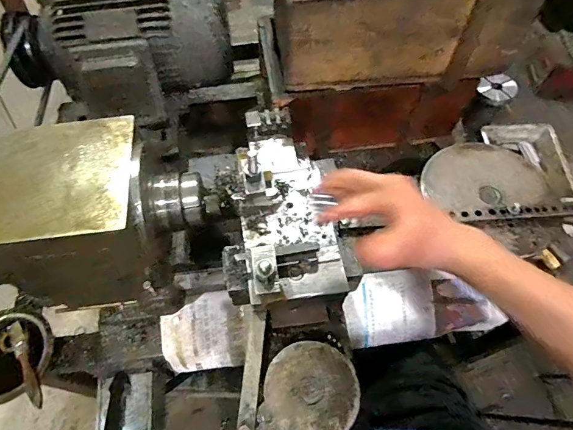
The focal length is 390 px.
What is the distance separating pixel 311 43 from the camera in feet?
1.878

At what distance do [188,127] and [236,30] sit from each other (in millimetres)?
401

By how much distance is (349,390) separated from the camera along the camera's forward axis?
0.418 metres

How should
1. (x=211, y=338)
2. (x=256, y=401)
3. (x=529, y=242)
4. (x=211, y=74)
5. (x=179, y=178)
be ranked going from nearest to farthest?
(x=256, y=401) < (x=179, y=178) < (x=529, y=242) < (x=211, y=338) < (x=211, y=74)

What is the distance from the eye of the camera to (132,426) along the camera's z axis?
1.933 ft

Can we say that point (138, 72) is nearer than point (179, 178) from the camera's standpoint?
No

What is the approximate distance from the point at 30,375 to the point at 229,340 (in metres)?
0.285

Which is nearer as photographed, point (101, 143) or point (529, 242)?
point (101, 143)

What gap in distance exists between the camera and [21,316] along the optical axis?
56.0cm

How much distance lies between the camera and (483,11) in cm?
55.5

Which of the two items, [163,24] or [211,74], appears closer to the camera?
[163,24]

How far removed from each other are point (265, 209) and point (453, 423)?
411 mm

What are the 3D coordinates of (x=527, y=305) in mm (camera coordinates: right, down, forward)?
(201, 76, 343)

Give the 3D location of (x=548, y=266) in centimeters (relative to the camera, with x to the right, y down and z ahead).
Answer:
(42.3, 8.4, 66.8)

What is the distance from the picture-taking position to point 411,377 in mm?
611

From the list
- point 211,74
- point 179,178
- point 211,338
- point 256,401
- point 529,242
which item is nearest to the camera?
point 256,401

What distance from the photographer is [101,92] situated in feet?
1.969

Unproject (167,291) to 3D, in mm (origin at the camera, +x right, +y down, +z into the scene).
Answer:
(-163, 104, 514)

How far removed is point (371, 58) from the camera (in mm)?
613

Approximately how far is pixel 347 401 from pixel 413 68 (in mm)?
503

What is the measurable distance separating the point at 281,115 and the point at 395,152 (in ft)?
0.969

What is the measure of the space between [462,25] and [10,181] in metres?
0.622

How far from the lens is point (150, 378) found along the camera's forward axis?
0.624 metres
